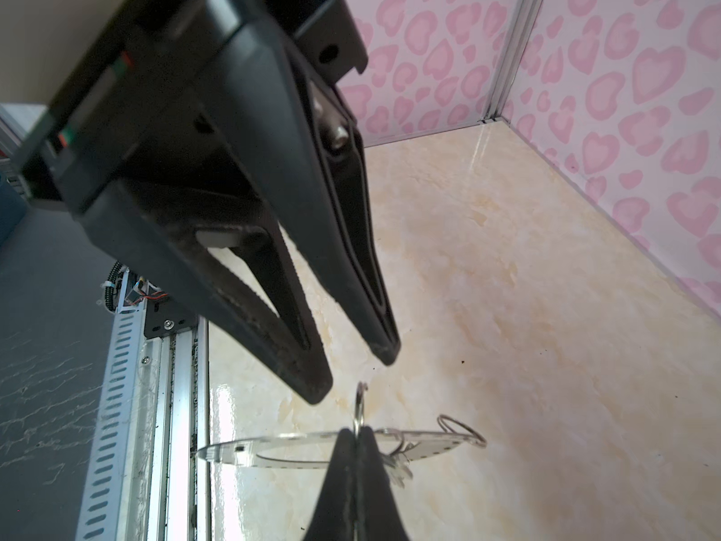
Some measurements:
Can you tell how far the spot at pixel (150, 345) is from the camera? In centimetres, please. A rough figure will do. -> 42
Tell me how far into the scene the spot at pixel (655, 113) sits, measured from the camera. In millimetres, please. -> 492
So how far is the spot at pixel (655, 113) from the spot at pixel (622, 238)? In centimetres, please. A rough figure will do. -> 19
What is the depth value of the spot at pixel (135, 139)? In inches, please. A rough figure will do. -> 3
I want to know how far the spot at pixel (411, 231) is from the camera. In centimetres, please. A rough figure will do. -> 55
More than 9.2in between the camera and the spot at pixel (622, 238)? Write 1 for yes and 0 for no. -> 1
